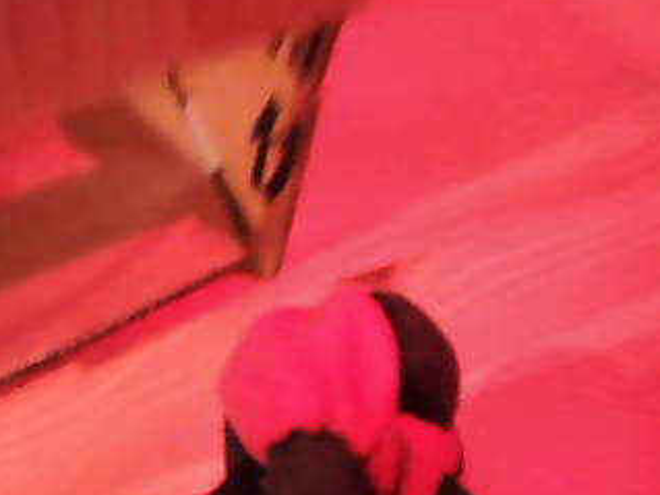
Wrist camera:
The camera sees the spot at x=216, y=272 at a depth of 26.5 centimeters.
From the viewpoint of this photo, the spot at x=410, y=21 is 33.8 centimeters away.
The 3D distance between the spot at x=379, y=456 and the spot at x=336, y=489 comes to 0.9 centimeters.
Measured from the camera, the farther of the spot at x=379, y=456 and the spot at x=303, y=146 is the spot at x=303, y=146.
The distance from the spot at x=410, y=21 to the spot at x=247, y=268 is 12.1 centimeters.
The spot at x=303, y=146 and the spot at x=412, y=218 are 8.0 centimeters apart.
